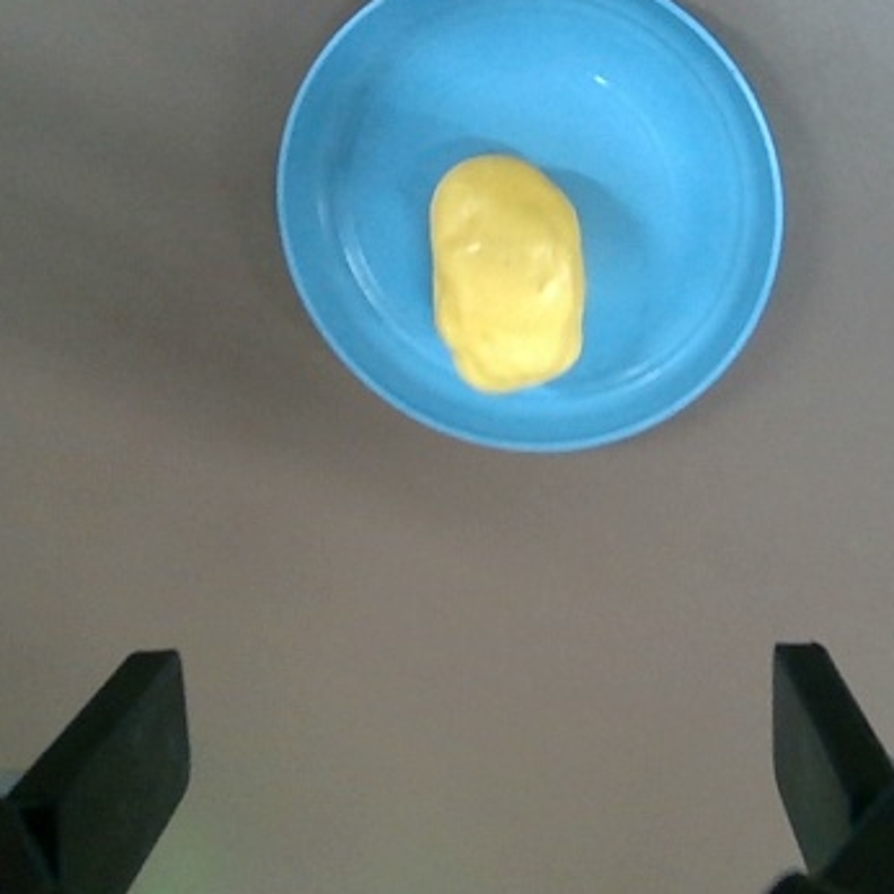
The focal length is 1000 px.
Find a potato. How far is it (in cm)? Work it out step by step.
Position in the image: (505, 270)
Edges: (504, 155), (512, 390)
Apparent size = sqrt((512 - 504)^2 + (390 - 155)^2) = 235 px
True size: about 9.0 cm
Distance = focal length * true size / apparent size = 1000 * 9.0 / 235 = 38.3 cm
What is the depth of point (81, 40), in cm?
41.6
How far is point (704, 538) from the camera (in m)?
0.449
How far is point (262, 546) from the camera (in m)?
0.488
